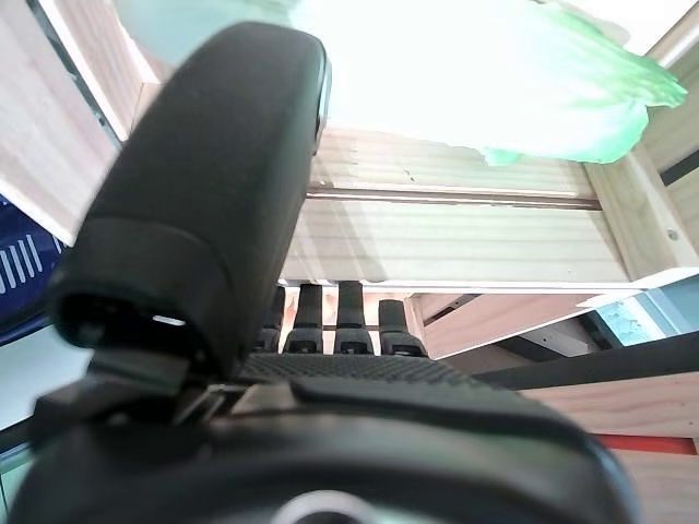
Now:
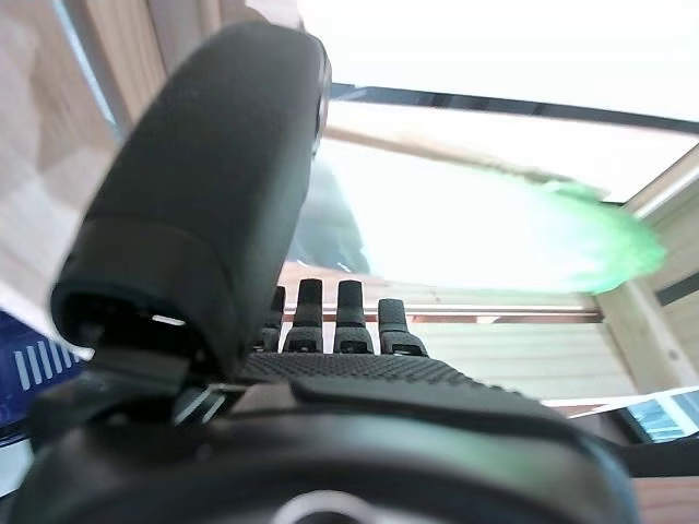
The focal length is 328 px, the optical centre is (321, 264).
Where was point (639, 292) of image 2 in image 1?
[641, 168]
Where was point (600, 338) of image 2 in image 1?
[591, 225]
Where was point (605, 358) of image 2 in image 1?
[595, 244]
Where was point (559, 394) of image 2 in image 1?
[538, 277]
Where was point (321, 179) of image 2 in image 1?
out of view
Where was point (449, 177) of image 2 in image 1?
out of view
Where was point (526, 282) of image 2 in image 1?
[509, 132]
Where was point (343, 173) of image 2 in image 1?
out of view
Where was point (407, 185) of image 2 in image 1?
out of view
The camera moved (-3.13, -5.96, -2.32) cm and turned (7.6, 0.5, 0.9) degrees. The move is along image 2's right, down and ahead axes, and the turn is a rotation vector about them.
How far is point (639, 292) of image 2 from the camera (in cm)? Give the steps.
In image 1: (641, 168)
Lens distortion: small
Corrected for the turn = (641, 168) rotated by (-7.6, -0.5, -0.9) degrees = (625, 210)
Disparity in y = 210 − 292 = -82 px
Pixels from centre = 210 − 264 = -54 px
Depth = (focal length × move down − pixels from centre × move ahead) / disparity = (328 × (-5.96) − (-54) × (-2.32)) / (-82) = (-1954.88 − 125.28) / (-82) = -2080.16 / (-82) = 25.4 cm
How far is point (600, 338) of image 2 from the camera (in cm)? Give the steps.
In image 1: (591, 225)
Lens distortion: small
Corrected for the turn = (591, 225) rotated by (-7.6, -0.5, -0.9) degrees = (584, 265)
Disparity in y = 265 − 338 = -73 px
Pixels from centre = 265 − 264 = 1 px
Depth = (focal length × move down − pixels from centre × move ahead) / disparity = (328 × (-5.96) − 1 × (-2.32)) / (-73) = (-1954.88 − (-2.32)) / (-73) = -1952.56 / (-73) = 26.7 cm
